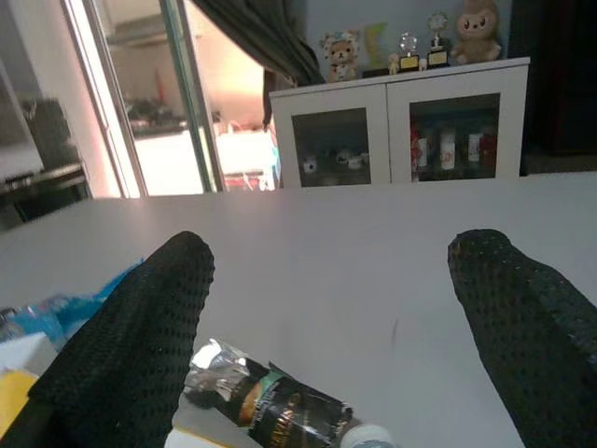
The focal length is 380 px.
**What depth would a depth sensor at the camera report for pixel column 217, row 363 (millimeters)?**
The distance from the camera to pixel column 217, row 363 is 273mm.

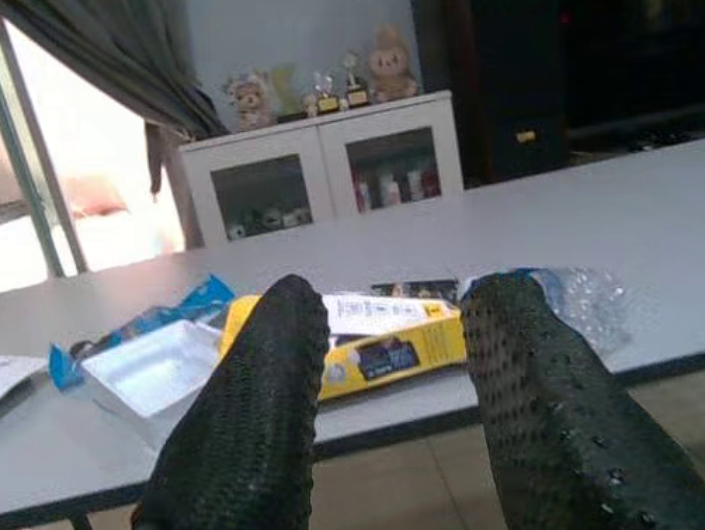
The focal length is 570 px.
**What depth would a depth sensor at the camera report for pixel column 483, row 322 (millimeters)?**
The distance from the camera to pixel column 483, row 322 is 92mm.

